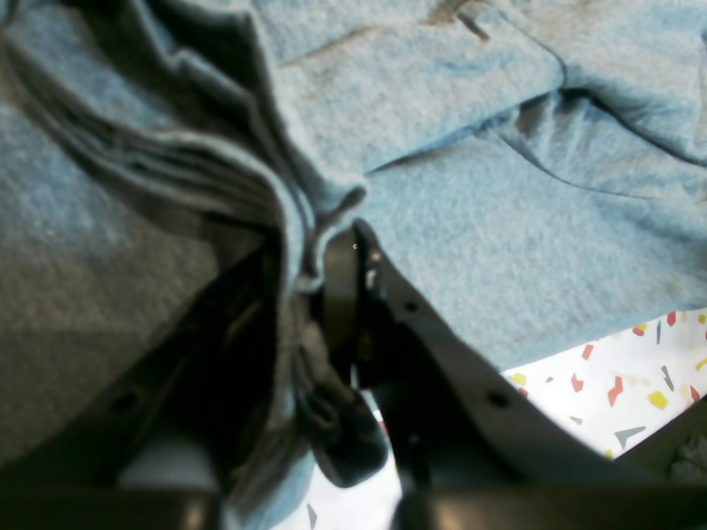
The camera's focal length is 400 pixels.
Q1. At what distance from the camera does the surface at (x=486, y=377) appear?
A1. 70 mm

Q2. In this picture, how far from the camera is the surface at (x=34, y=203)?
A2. 100 mm

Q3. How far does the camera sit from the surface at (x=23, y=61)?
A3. 97 mm

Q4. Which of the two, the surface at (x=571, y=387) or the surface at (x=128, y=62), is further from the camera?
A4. the surface at (x=571, y=387)

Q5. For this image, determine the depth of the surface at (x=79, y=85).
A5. 98 mm

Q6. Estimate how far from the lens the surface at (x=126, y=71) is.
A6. 106 mm

